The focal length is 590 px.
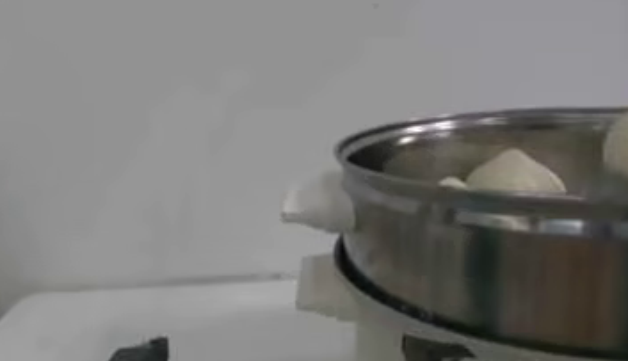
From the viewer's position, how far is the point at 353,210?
13.76 inches

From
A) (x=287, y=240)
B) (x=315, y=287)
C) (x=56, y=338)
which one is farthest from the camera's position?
(x=287, y=240)

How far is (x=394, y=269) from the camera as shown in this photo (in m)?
0.32

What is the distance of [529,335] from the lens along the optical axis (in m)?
0.27

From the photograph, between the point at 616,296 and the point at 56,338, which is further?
the point at 56,338

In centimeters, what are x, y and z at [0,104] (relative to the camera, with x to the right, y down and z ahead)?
(-37.7, -9.3, 67.3)

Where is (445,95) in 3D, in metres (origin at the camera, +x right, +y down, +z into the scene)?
(0.151, -0.099, 0.706)

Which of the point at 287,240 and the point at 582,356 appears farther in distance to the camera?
the point at 287,240

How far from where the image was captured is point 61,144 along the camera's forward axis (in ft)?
2.26

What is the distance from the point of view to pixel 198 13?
66.6 cm

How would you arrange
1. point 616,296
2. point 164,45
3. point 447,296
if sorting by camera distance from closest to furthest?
1. point 616,296
2. point 447,296
3. point 164,45

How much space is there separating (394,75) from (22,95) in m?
0.44

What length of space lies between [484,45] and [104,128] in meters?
0.46

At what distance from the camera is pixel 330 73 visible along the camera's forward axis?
2.272 ft

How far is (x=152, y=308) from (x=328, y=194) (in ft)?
1.29

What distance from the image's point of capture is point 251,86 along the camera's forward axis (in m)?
0.69

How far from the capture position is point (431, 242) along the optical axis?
0.960 ft

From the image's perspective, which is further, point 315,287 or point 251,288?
point 251,288

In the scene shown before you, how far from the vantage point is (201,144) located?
70.2 cm

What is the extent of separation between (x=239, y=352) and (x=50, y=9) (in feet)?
1.44

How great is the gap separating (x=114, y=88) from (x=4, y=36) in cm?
14.0

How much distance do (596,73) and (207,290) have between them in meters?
0.53

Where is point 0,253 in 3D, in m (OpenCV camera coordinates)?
(-0.405, 0.094, 0.715)
